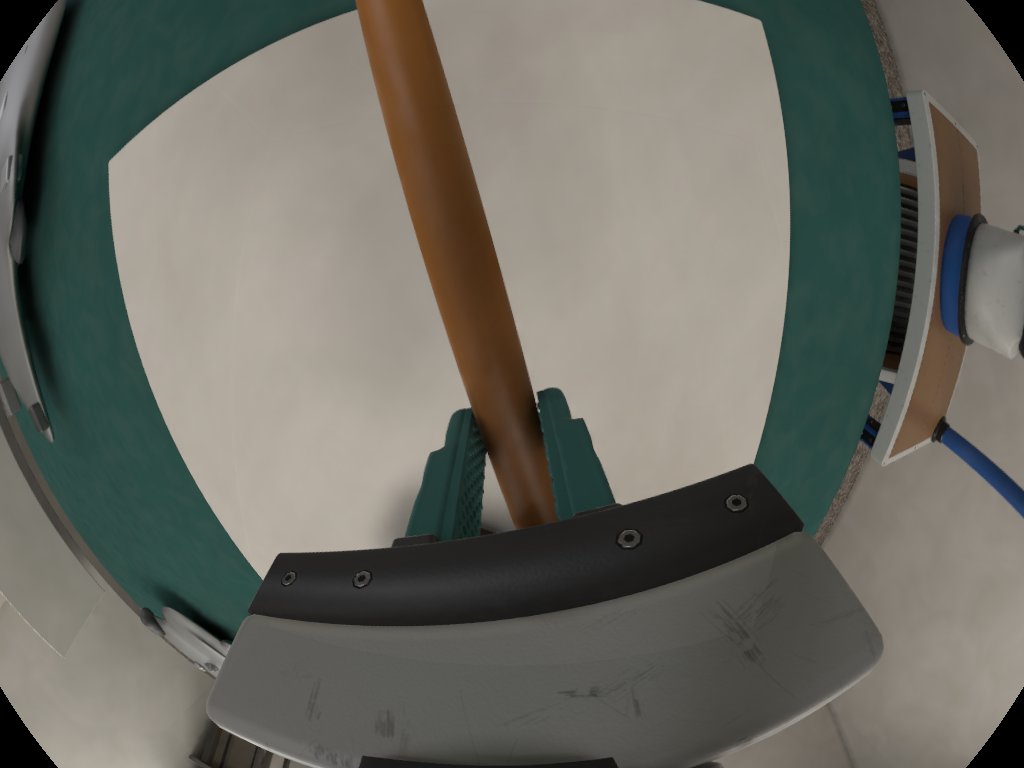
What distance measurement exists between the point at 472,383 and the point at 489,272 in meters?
0.040

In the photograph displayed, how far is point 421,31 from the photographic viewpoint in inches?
3.08

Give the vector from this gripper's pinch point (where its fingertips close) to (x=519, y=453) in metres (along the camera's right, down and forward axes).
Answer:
(0.004, 0.012, -0.014)

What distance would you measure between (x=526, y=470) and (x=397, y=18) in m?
0.181

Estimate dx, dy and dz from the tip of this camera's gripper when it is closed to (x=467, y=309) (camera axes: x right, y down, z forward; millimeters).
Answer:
(-14, -39, -36)

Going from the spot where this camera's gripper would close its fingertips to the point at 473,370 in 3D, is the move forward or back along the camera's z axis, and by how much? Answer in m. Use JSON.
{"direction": "back", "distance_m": 0.027}

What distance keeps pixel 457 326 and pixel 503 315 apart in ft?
0.053

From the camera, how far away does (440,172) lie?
0.322ft

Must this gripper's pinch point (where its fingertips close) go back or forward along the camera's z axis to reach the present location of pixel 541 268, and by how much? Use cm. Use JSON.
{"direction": "forward", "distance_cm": 9.6}

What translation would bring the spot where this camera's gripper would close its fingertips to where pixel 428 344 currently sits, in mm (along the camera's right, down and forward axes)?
(-64, -45, 117)

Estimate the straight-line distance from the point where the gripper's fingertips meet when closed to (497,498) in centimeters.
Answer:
20.7

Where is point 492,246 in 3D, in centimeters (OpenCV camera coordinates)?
(-0.7, -4.7, 11.5)

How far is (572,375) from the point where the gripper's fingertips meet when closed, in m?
0.141

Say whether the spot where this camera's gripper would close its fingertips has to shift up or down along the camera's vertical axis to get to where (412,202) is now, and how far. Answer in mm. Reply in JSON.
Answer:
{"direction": "up", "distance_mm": 75}

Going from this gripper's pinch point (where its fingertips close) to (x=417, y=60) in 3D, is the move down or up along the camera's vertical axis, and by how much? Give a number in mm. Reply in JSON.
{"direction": "up", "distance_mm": 122}

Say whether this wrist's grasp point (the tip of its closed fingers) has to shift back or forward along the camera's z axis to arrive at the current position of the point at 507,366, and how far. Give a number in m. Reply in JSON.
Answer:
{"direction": "back", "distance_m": 0.026}

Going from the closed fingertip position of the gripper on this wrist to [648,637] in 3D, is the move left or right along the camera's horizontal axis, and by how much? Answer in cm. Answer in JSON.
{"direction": "right", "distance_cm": 1.9}

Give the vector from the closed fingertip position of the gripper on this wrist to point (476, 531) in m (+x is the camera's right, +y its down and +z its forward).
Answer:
(-0.010, 0.030, -0.049)

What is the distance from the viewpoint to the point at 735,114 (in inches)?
7.49

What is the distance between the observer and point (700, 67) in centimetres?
17.5
